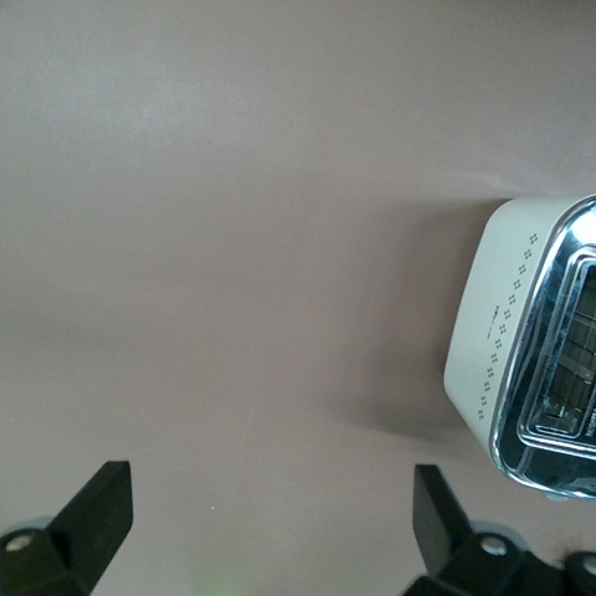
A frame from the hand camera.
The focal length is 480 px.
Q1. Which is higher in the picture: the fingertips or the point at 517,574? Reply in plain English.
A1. The fingertips are higher in the picture.

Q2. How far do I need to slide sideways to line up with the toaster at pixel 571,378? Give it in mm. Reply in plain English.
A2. I need to move sideways to line up with the toaster at pixel 571,378, and the move is 229 millimetres to the right.

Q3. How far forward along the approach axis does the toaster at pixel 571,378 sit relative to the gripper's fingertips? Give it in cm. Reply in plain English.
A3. Looking down the gripper's axis, the fingertips are behind the toaster at pixel 571,378 by 22.4 centimetres.

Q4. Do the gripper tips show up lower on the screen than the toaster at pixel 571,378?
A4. Yes.

